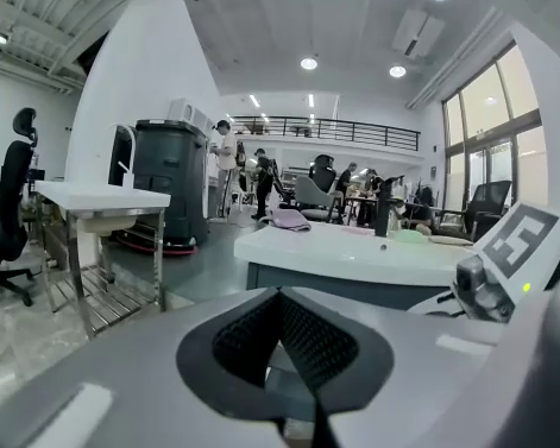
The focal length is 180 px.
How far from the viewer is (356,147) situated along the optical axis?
5.507m

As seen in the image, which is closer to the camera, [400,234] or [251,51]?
[400,234]

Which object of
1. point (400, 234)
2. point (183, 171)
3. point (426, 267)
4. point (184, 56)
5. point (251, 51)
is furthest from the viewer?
point (251, 51)

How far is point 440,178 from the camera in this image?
4.270 metres

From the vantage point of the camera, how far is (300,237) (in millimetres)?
414

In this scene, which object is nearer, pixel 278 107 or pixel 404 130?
pixel 404 130

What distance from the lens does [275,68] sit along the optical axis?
5161 millimetres

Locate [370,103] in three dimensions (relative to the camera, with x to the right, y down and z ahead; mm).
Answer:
(3423, -4374, 5369)

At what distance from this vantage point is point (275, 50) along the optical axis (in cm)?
452.5

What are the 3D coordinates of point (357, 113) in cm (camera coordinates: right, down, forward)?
(291.6, -403.1, 558.9)

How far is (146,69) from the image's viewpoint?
4.568ft

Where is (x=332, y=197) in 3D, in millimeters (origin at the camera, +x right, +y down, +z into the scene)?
(481, -235, 1599)

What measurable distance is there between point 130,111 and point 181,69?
4.218 ft

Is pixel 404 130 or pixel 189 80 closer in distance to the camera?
pixel 189 80

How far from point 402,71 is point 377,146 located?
256.3 cm

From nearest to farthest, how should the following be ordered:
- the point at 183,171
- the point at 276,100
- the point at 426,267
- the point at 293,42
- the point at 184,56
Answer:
the point at 426,267 → the point at 183,171 → the point at 184,56 → the point at 293,42 → the point at 276,100

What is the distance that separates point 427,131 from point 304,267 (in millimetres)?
7377

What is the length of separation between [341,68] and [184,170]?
6.902 m

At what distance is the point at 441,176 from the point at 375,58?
14.362ft

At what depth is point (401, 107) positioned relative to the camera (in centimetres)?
510.6

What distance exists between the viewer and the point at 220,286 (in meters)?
0.984

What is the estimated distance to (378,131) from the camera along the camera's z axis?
216.56 inches

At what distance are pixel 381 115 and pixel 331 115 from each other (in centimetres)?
201.1
